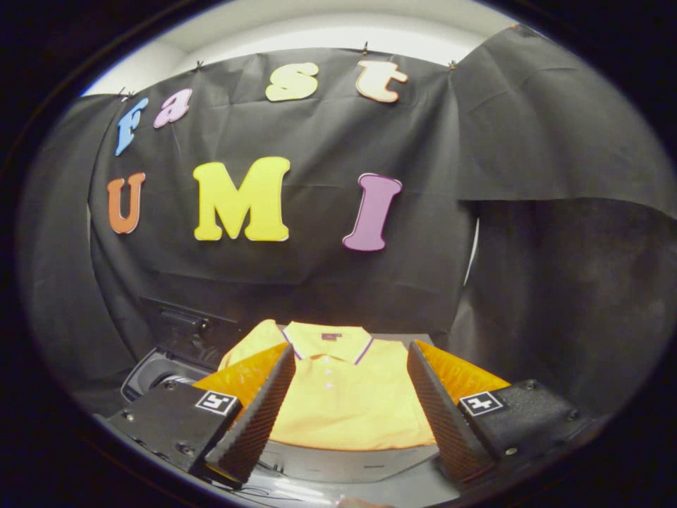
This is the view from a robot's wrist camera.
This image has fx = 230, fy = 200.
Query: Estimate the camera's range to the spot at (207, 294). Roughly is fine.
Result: 79 centimeters
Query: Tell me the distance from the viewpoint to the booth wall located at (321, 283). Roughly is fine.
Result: 80 centimeters
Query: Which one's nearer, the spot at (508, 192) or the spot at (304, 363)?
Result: The spot at (304, 363)
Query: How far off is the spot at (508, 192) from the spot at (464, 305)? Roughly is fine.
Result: 52 centimeters
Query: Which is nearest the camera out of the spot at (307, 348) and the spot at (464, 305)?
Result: The spot at (307, 348)
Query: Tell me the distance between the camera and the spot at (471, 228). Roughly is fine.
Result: 70 centimeters
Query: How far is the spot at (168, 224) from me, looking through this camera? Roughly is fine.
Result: 71 centimeters
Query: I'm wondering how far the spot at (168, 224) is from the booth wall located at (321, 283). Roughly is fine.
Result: 69 centimeters
